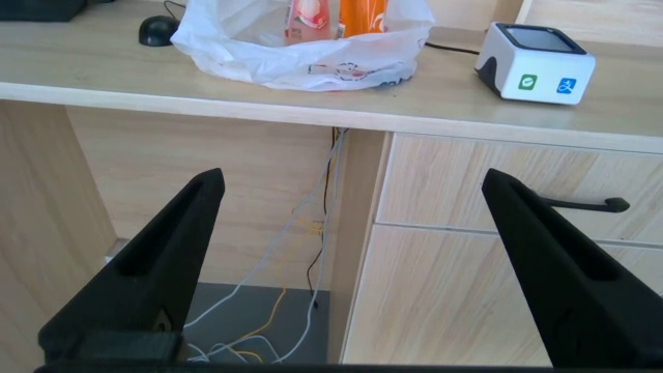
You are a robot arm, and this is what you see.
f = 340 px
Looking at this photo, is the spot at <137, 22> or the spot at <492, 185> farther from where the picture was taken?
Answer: I think the spot at <137, 22>.
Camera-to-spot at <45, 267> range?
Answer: About 89.5 centimeters.
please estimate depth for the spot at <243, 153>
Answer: I'd say 95.7 centimeters.
